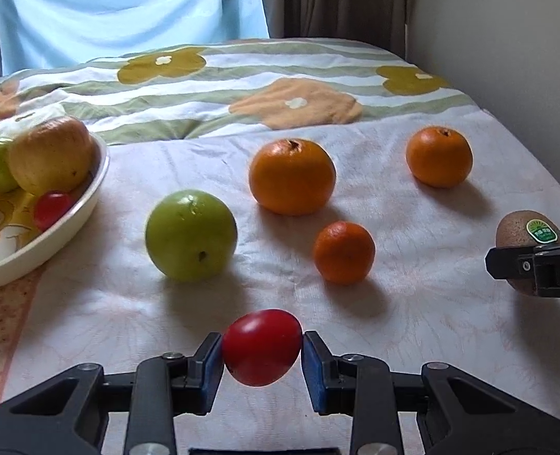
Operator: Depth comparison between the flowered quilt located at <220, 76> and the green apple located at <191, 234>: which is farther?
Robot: flowered quilt
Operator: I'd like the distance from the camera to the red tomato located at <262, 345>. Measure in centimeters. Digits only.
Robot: 12.9
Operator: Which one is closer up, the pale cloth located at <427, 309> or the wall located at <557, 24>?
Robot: pale cloth
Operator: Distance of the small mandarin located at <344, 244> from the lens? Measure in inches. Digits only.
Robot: 8.5
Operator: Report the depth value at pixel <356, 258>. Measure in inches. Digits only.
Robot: 8.5
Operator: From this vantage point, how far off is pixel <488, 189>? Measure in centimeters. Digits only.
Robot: 30.6
